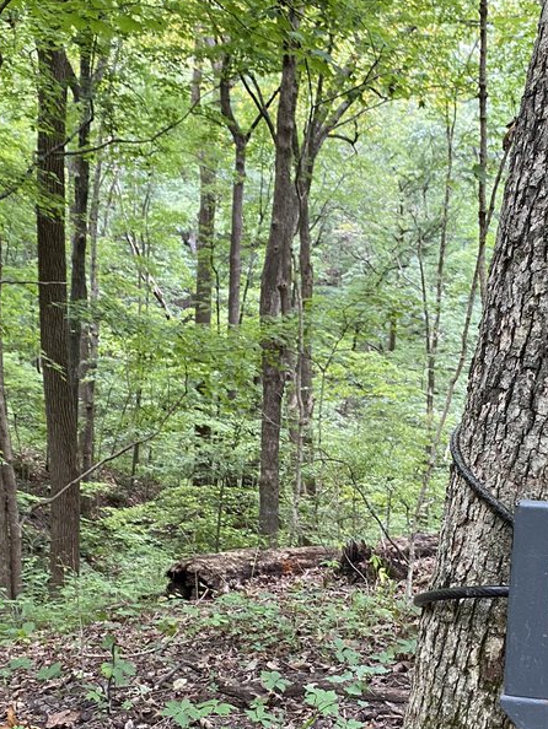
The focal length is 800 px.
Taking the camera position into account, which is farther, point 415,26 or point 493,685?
point 415,26

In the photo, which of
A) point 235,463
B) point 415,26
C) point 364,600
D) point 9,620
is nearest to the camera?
point 364,600

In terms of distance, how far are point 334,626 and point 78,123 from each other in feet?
24.6

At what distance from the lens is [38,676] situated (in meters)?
4.45

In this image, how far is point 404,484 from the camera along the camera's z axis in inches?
399

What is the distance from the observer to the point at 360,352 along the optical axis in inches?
489

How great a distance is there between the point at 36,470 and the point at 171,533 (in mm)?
4638

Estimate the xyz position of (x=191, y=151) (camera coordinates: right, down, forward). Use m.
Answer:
(-1.14, -2.94, 12.30)

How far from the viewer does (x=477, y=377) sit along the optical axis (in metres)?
1.41

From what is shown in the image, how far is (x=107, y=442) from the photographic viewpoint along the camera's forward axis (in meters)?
16.5

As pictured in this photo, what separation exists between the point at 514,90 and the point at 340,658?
8227mm

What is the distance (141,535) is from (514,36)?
7764 millimetres

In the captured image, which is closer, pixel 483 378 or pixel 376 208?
pixel 483 378

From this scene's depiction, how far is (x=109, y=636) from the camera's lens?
15.5 feet

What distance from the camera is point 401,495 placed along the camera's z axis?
1000 cm

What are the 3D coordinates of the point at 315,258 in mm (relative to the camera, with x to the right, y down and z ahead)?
(1233, -2904, 23766)

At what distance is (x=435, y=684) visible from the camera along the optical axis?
132cm

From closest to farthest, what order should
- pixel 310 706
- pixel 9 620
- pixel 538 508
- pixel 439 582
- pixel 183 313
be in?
pixel 538 508, pixel 439 582, pixel 310 706, pixel 9 620, pixel 183 313

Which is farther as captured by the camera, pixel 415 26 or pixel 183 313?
pixel 183 313

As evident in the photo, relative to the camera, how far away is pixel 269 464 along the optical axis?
9.45 metres

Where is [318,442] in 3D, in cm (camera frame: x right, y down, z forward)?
(67, 118, 1176)

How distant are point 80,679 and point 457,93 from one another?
832cm

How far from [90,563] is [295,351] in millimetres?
4575
